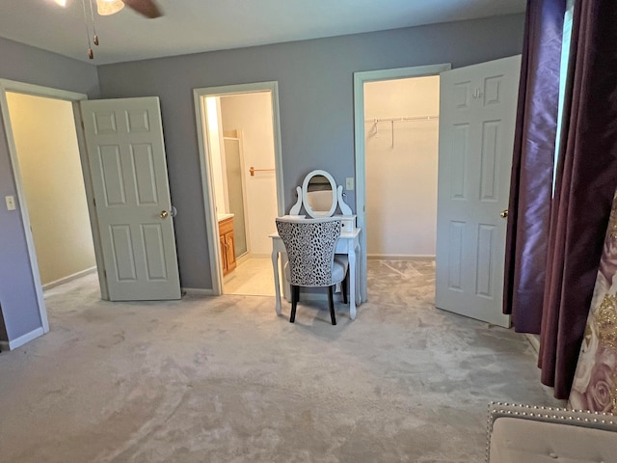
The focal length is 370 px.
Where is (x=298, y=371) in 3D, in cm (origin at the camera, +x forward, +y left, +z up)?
(241, 7, -92)

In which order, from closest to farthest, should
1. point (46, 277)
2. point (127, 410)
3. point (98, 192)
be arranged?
point (127, 410) → point (98, 192) → point (46, 277)

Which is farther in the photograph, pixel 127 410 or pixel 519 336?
pixel 519 336

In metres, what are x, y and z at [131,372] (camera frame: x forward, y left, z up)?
(2.48, 1.20, -0.96)

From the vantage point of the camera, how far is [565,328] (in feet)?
5.49

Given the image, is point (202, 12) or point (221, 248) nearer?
point (202, 12)

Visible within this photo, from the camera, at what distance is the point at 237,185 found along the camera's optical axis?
530 centimetres

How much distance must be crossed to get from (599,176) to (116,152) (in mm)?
3789

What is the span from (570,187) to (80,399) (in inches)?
113

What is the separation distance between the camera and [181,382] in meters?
2.35

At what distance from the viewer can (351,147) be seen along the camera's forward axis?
132 inches

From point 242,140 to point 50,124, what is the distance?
2.33 m

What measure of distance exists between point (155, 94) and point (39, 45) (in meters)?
0.96

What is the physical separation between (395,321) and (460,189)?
1227 mm

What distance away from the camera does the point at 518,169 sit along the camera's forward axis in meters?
2.37

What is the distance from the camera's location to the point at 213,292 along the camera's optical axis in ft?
12.9

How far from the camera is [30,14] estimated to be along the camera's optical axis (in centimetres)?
248

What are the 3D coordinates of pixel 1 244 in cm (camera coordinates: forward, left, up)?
(287, 241, -10)

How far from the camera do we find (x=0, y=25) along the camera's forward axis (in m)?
2.62

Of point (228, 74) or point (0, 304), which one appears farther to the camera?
point (228, 74)

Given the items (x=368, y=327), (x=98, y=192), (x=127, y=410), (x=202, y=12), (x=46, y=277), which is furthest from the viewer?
(x=46, y=277)

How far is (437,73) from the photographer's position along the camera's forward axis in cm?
306

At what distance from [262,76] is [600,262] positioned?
2935 millimetres
